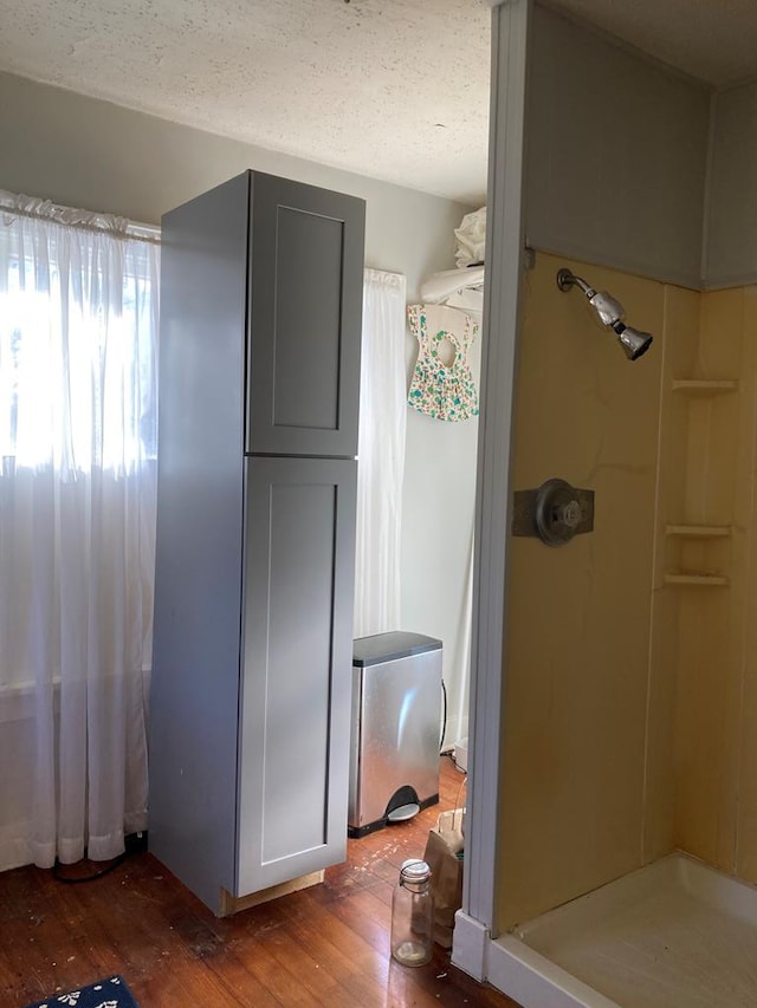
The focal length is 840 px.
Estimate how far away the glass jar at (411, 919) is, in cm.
224.0
